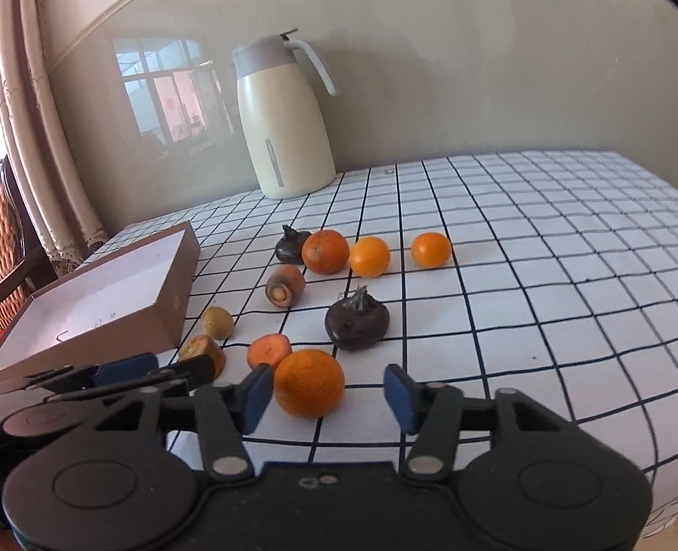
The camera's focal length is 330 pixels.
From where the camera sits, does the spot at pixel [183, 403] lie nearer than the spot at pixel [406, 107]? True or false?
true

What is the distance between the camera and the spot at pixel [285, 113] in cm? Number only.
45.6

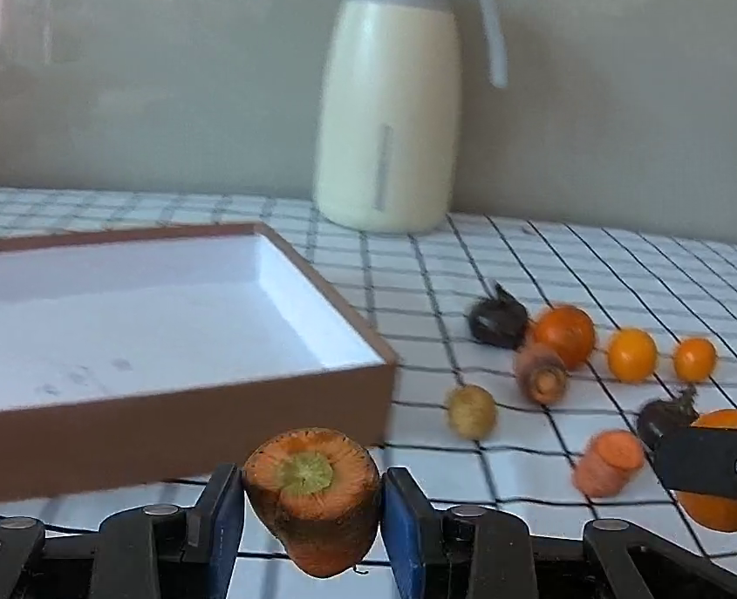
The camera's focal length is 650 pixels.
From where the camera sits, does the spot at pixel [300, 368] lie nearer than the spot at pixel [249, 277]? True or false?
true

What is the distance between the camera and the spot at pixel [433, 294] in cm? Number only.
49.8

